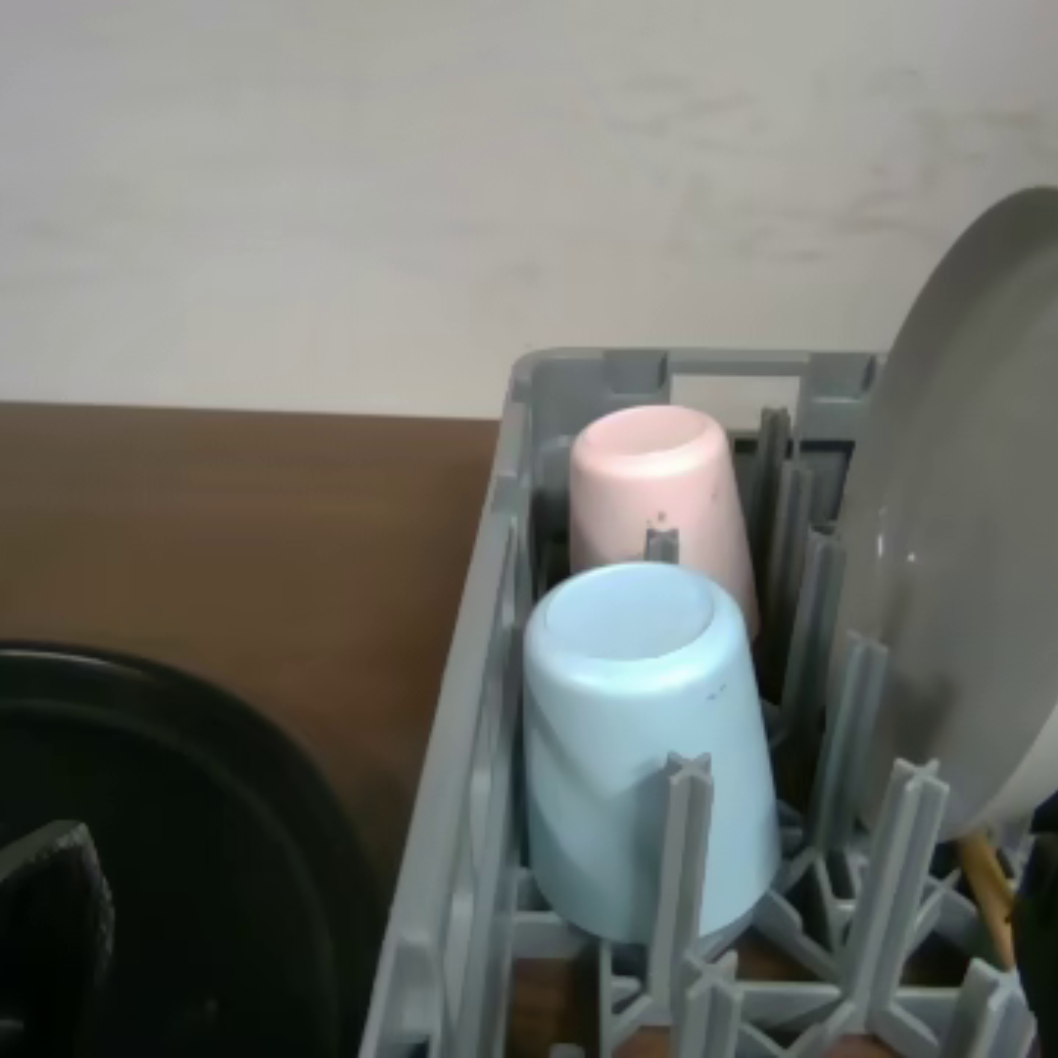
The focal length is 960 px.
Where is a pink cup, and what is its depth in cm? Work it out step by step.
Position in the image: (653, 456)
Endpoints: (571, 521), (742, 521)
Span in pixels = 742 - 571 = 171 px
True span ≈ 6.1 cm
Distance = focal length · true span / span in pixels = 960 · 6.1 / 171 = 34.2 cm
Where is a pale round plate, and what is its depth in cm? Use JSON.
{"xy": [1024, 456], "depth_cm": 27.1}
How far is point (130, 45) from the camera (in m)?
0.542
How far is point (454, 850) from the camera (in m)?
0.186
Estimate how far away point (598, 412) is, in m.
0.452
